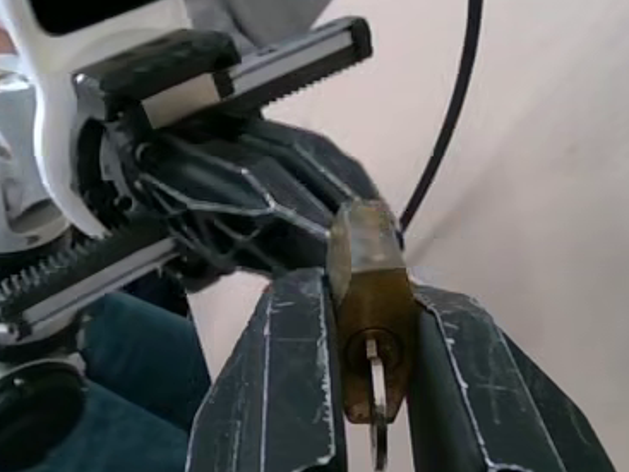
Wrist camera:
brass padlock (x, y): (371, 330)
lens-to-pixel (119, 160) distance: 6.6 inches
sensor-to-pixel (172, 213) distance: 6.2 inches
